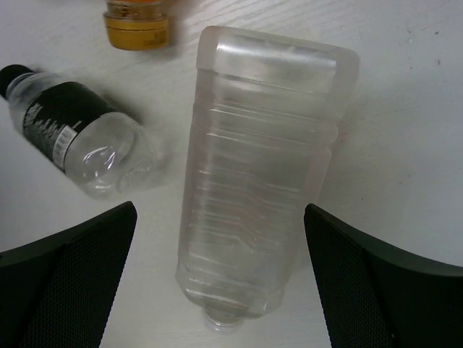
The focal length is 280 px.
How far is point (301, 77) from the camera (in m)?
0.20
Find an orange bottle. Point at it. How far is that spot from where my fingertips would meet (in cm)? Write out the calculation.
Where the fingertips would meet: pixel (219, 210), depth ≈ 14.9 cm
Orange bottle: pixel (137, 25), depth ≈ 16.8 cm
Forward = object depth − fingertip depth = 16.8 − 14.9 = 1.9 cm
Right of the fingertips ≈ -5.0 cm
Down from the fingertips ≈ -10.8 cm
Distance = √(forward² + right² + down²) = √(1.9² + (-5.0)² + (-10.8)²) = 12.1 cm
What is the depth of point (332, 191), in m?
0.23
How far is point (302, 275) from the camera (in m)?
0.27
